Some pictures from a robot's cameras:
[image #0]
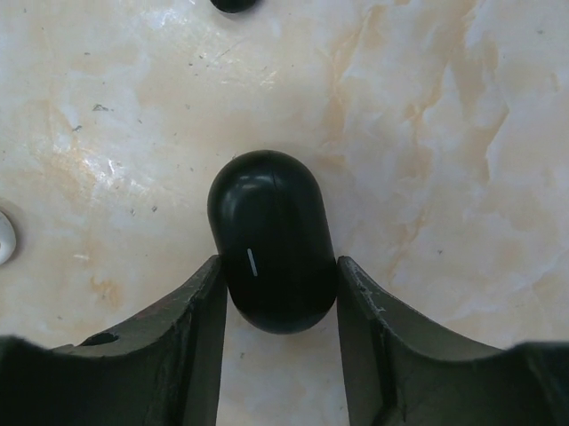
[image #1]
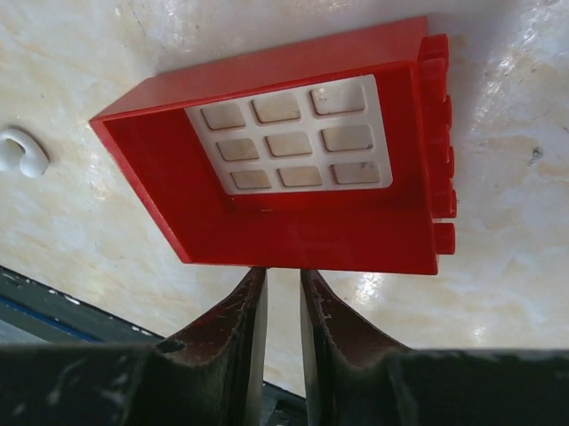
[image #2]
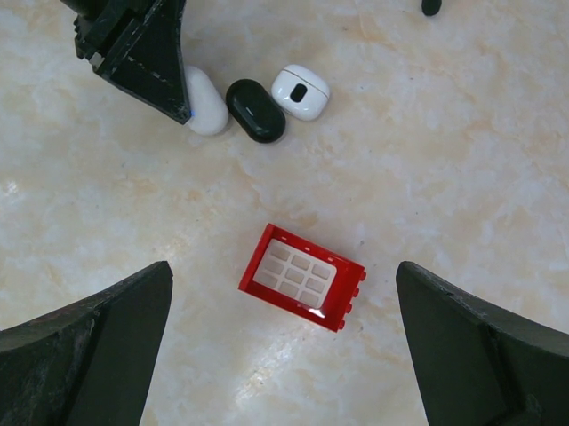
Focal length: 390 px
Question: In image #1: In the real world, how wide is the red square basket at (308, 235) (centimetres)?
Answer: It measures about 6.9 cm.

